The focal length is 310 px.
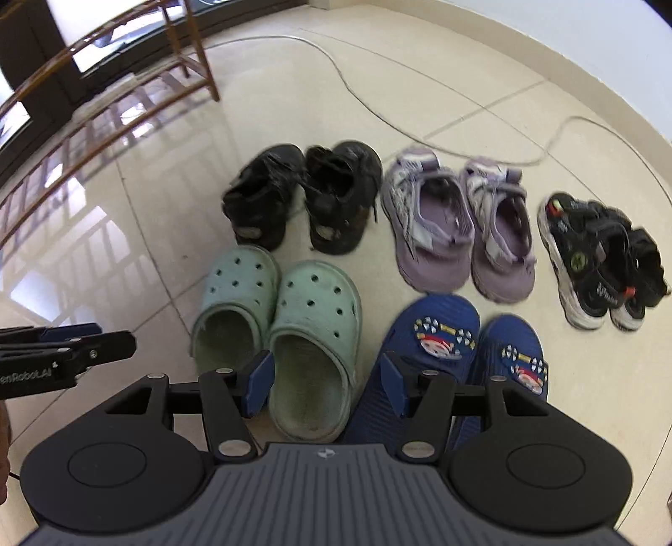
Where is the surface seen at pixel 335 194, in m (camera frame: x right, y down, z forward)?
(0.010, -0.087, 0.296)

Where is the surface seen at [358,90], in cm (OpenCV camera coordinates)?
(6.2, -36.1, 50.0)

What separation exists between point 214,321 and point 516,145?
52.3 cm

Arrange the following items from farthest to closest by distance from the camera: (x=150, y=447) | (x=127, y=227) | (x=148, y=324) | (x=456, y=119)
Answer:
1. (x=456, y=119)
2. (x=127, y=227)
3. (x=148, y=324)
4. (x=150, y=447)

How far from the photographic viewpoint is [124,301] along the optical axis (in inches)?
13.35

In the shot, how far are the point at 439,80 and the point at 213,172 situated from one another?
0.484 m

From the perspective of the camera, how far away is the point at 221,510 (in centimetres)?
4.1

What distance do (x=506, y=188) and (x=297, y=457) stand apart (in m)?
0.314

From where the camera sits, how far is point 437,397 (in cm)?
7.9

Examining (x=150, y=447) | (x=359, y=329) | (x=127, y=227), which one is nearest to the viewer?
(x=150, y=447)

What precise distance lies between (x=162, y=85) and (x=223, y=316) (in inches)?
24.12

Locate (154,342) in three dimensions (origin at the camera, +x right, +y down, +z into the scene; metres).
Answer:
(-0.194, 0.067, 0.313)

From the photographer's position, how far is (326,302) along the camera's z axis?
0.907ft

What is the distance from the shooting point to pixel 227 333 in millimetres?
279

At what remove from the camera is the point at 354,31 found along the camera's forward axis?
666 millimetres

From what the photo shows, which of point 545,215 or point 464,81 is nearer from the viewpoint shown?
point 545,215

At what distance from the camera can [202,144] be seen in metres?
0.460

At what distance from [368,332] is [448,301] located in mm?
83

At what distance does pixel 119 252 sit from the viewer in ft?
1.230

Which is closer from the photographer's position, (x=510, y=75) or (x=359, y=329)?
(x=359, y=329)

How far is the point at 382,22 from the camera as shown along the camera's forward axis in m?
0.710

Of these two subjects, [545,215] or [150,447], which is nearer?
[150,447]

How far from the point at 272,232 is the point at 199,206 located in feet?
0.459
